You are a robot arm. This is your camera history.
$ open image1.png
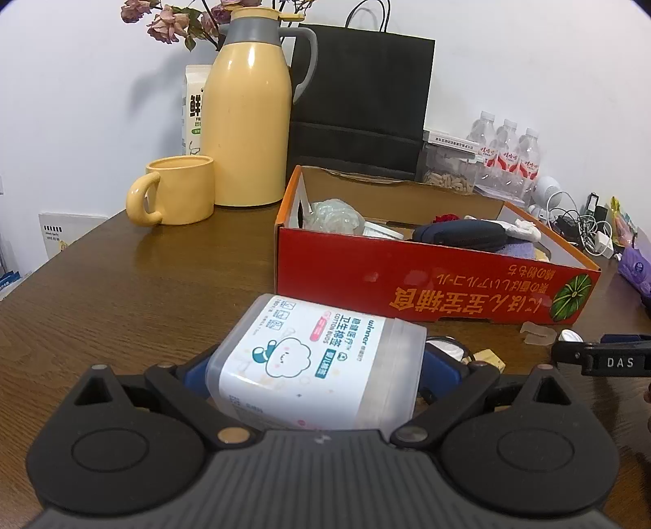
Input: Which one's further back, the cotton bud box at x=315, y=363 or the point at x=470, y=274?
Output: The point at x=470, y=274
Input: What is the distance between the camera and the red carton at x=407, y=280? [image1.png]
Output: Approximately 21.5 cm
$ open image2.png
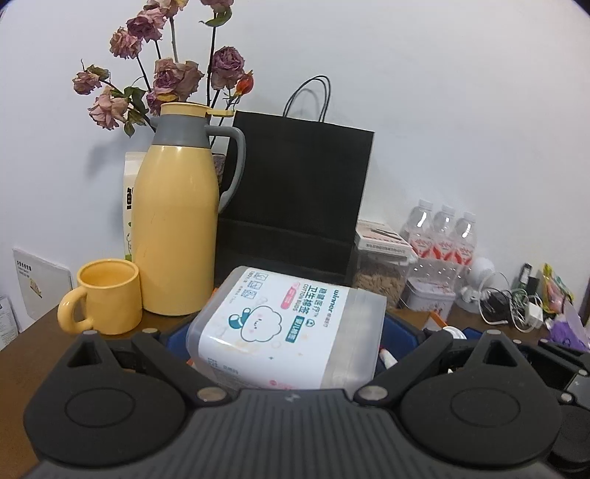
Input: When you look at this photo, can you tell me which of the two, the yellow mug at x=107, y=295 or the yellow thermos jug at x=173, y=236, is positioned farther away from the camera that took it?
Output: The yellow thermos jug
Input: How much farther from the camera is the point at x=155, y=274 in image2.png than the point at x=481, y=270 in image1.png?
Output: 14.8 cm
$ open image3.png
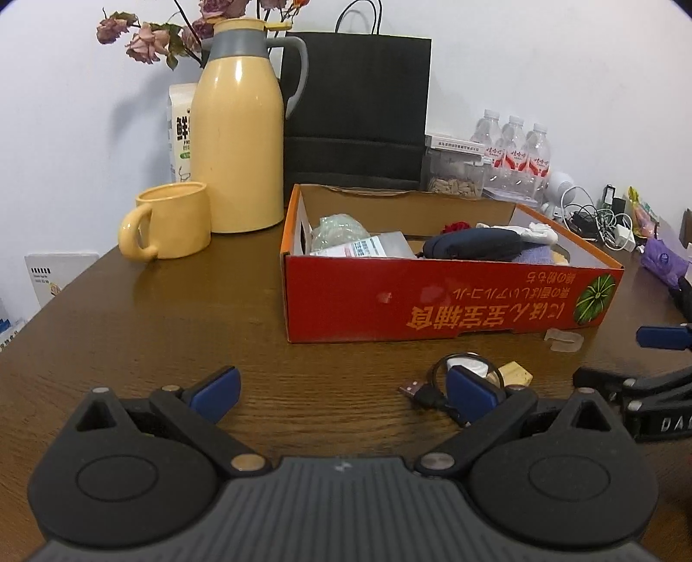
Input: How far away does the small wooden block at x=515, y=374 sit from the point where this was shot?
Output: Approximately 19.5 cm
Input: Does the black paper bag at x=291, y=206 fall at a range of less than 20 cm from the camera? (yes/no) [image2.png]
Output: No
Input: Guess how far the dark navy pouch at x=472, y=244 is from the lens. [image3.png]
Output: Approximately 24.0 cm
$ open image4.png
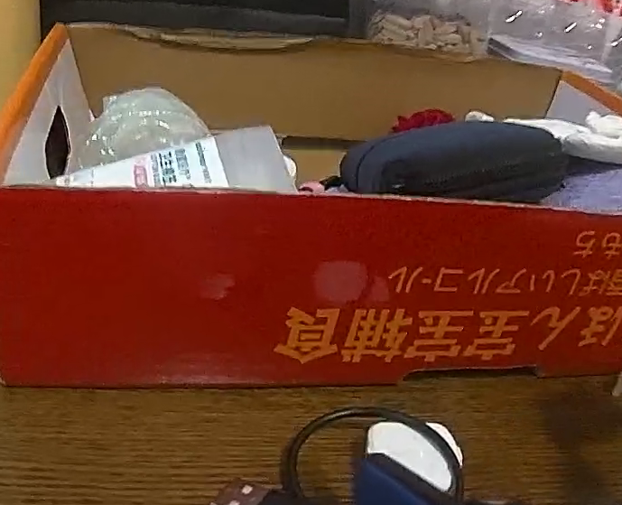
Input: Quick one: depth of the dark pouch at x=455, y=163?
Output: Approximately 22.0 cm
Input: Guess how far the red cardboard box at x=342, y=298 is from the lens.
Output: Approximately 19.8 cm
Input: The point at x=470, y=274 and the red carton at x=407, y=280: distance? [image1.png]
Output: Approximately 5.1 cm
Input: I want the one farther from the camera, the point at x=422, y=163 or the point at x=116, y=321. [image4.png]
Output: The point at x=422, y=163
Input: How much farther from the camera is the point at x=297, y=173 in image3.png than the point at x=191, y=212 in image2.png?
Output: 17.8 cm
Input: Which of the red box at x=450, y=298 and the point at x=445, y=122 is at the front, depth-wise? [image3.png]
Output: The red box at x=450, y=298
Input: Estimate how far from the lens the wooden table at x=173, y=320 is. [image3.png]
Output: Approximately 24.8 cm
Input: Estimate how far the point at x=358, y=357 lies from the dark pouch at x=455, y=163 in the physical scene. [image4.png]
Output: Approximately 7.1 cm
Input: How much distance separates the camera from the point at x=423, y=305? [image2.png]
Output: Approximately 49.3 cm
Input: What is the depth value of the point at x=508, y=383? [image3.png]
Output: Approximately 18.6 cm
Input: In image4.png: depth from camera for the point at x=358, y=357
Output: Approximately 21.4 cm
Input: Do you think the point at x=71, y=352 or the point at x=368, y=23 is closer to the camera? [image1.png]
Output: The point at x=71, y=352
